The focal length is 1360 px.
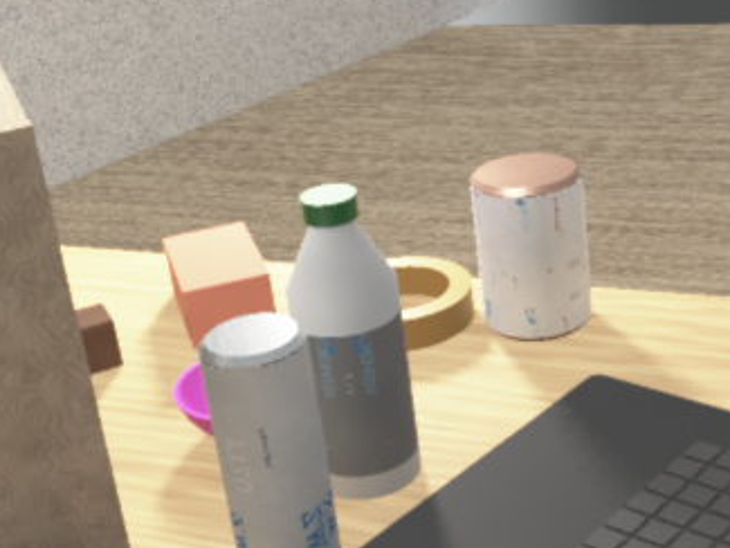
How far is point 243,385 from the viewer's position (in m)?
0.64

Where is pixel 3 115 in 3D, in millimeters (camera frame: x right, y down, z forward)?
(-171, -75, 648)

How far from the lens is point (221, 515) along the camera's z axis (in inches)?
30.04

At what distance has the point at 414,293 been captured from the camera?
99.4cm

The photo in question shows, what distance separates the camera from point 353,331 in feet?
2.35

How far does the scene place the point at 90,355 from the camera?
93.9 centimetres

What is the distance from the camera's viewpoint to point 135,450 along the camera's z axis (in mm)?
842

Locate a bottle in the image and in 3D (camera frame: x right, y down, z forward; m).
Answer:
[356,349], at (-0.005, 0.040, 0.720)

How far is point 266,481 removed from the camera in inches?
26.03

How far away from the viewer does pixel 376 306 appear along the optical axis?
0.72 metres
